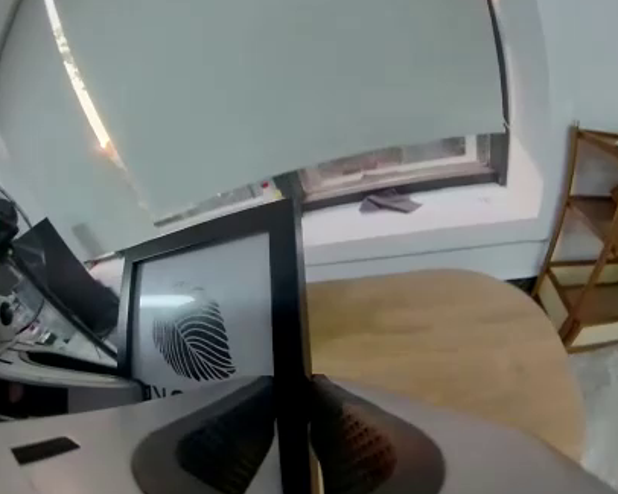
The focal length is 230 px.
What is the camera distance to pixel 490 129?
0.796 meters

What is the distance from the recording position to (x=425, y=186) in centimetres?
108.8

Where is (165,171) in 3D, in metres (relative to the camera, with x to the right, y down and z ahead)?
(-0.815, -0.448, 1.149)

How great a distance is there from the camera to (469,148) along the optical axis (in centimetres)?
115.7

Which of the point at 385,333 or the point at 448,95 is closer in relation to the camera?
the point at 385,333

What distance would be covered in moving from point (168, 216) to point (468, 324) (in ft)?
5.246

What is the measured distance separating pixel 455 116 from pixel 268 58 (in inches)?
30.81

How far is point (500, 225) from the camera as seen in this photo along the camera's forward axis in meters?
0.754

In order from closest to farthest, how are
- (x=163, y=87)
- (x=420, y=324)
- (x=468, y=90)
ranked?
(x=420, y=324) → (x=468, y=90) → (x=163, y=87)

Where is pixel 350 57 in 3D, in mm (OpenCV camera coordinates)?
(169, -721, 740)

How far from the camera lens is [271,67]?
799mm

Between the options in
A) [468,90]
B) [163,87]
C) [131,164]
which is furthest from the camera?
[131,164]

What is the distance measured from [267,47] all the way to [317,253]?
2.865ft

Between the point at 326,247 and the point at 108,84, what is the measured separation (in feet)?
4.844

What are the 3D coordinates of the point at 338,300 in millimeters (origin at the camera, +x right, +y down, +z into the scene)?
(76, 134, 570)

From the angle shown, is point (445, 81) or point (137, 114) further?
point (137, 114)

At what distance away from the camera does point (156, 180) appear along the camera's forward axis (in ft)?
3.917

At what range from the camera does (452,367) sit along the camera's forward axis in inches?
13.47

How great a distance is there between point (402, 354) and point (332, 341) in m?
0.147

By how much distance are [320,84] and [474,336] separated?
37.91 inches

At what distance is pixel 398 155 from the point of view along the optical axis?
125.9cm

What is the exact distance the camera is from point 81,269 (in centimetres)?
136.7
